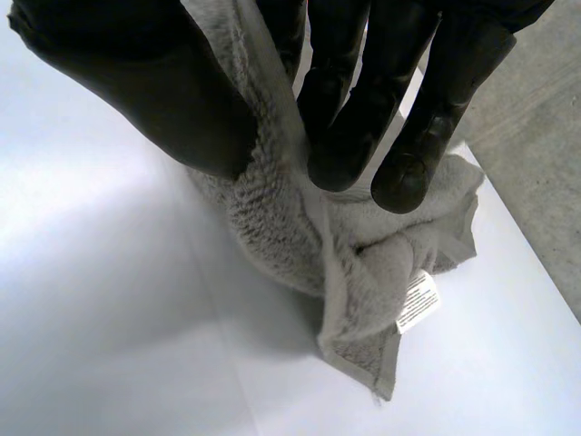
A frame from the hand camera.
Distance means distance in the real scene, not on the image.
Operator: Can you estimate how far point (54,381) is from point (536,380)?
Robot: 0.470 metres.
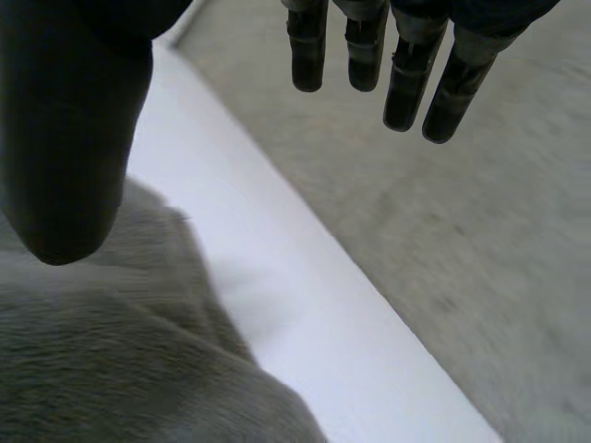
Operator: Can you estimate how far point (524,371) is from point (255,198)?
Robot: 0.466 metres.
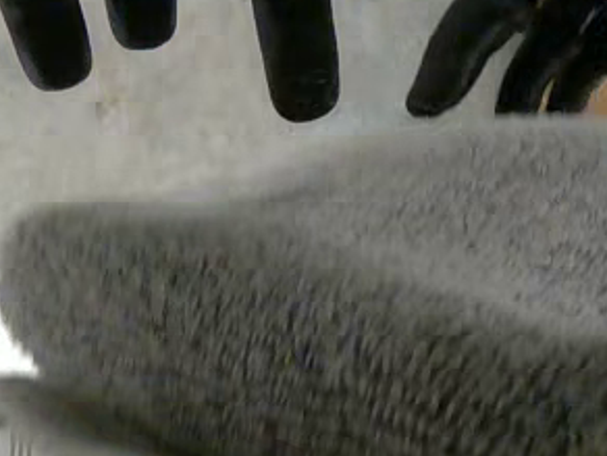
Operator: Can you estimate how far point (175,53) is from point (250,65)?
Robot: 0.100 metres.
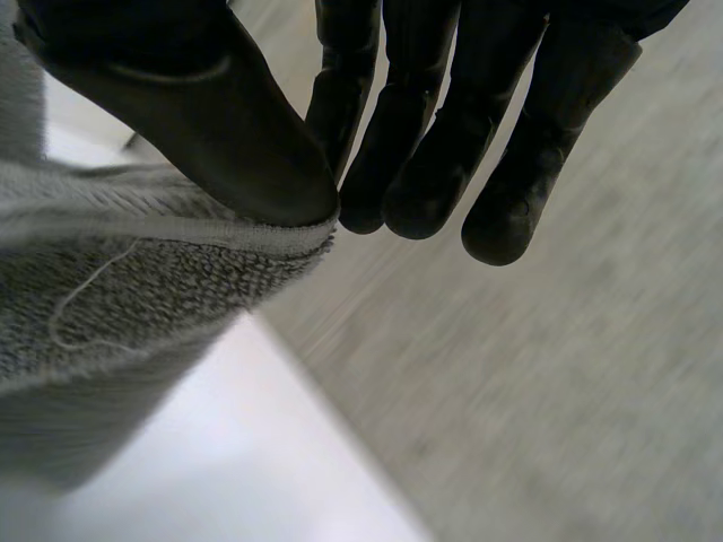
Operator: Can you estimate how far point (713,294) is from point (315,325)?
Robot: 0.497 metres.
